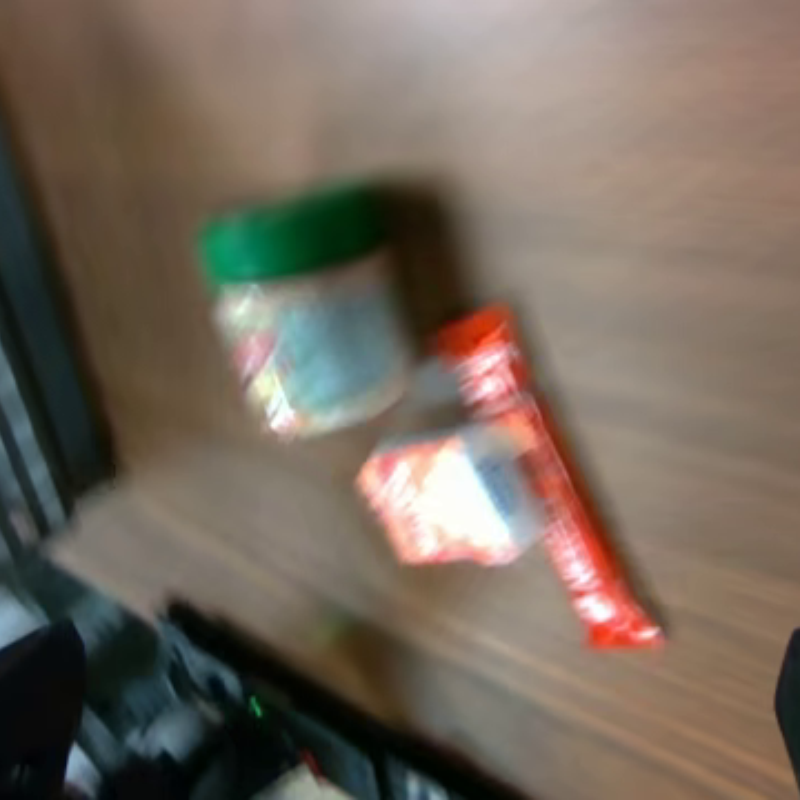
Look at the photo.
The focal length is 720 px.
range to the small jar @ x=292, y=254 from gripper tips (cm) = 18
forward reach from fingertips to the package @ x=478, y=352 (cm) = 19
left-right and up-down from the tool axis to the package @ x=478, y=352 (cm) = right 2; down 3
